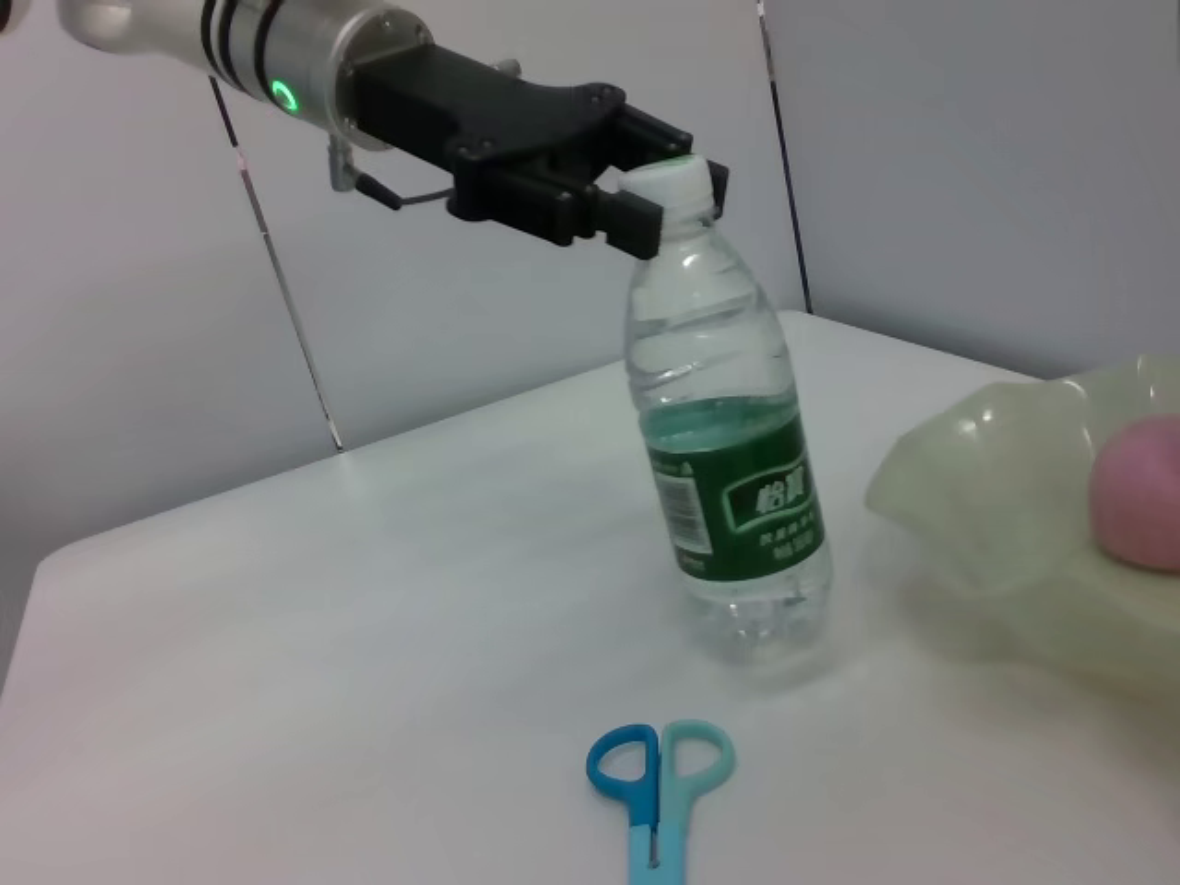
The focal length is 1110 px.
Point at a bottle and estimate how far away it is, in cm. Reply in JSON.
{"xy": [710, 373], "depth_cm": 39.2}
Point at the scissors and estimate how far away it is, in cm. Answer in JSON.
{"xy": [657, 801], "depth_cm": 38.3}
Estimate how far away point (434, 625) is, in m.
0.547
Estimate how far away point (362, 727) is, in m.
0.477
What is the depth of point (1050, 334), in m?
0.674
